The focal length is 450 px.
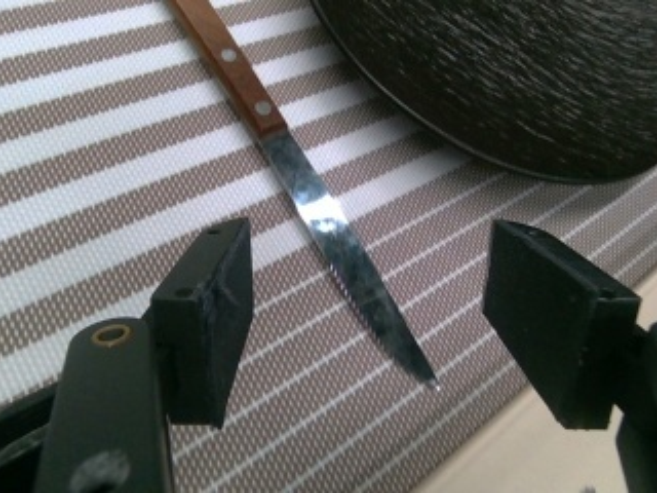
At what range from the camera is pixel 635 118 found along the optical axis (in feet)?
0.699

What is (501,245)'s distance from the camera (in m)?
0.098

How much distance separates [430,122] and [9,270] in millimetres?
149

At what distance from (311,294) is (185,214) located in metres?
0.052

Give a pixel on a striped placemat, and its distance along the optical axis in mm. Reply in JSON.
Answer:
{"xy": [44, 155], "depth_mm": 150}

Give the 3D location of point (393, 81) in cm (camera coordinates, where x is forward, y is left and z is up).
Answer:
(17.6, -2.5, 6.5)

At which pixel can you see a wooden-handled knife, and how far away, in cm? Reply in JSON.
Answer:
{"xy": [321, 202], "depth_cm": 16.9}

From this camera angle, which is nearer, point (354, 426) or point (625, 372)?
point (625, 372)

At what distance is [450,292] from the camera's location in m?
0.170

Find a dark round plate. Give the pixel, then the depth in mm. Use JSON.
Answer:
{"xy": [516, 70], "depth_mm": 215}

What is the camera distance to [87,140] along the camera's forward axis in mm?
156

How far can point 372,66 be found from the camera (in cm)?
17.3

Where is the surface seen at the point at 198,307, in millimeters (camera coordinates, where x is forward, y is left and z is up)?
(70, 21, -10)

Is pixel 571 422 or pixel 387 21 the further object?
pixel 387 21

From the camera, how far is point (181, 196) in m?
0.157

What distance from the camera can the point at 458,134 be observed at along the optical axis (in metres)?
0.171

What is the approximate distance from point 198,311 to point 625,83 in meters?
0.248

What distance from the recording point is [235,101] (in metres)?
0.170

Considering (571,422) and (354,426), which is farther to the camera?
(354,426)

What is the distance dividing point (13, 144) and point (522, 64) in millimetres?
220
